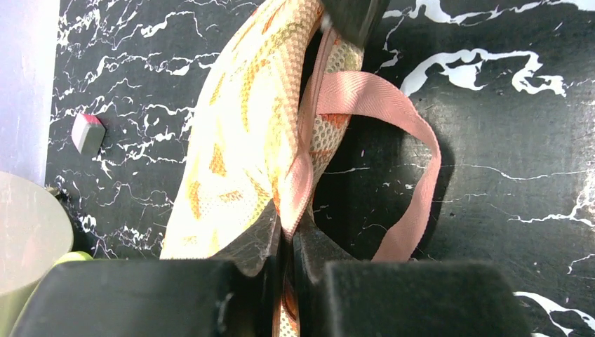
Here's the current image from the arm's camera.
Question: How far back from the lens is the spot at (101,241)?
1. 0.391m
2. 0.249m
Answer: 1

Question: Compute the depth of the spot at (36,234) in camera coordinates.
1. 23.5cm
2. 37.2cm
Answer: 2

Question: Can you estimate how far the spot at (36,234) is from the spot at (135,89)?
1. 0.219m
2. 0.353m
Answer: 1

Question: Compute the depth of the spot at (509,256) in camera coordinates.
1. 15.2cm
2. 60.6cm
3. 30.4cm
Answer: 1

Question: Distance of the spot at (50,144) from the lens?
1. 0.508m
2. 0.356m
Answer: 1

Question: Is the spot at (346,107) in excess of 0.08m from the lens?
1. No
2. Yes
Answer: 2

